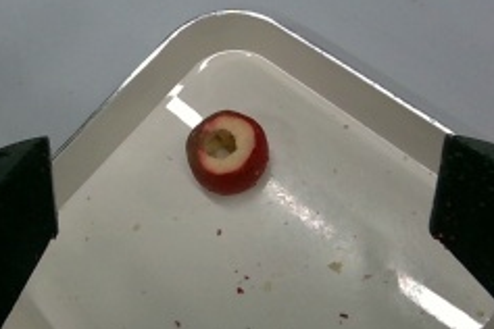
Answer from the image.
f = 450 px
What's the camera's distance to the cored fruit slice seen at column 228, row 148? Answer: roughly 15.8 centimetres
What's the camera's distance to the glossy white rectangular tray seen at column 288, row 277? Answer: roughly 15.1 centimetres
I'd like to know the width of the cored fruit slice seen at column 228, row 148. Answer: roughly 2.7 centimetres
